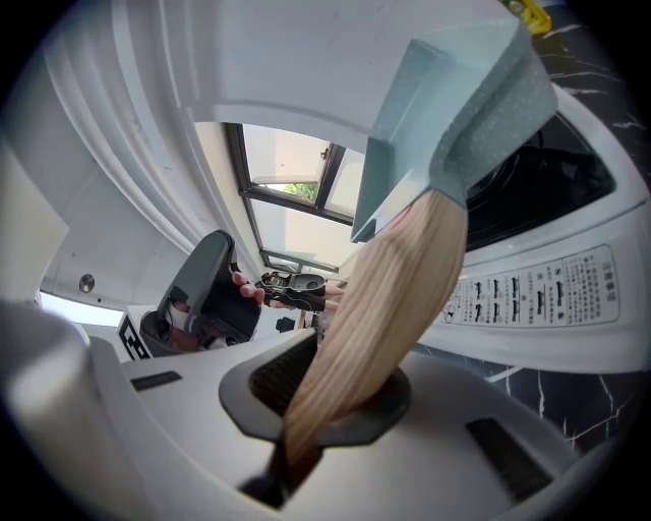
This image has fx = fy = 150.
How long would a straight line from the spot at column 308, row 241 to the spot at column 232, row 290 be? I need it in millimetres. ~2288 millimeters
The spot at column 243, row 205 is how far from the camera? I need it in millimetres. ~1693 millimeters
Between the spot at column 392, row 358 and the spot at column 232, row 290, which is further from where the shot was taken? the spot at column 232, row 290
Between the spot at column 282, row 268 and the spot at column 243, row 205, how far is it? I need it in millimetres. ~2125 millimeters
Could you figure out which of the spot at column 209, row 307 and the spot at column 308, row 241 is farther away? the spot at column 308, row 241
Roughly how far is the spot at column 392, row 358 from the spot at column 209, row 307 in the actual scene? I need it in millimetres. ~188 millimeters
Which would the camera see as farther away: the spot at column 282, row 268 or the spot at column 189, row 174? the spot at column 282, row 268
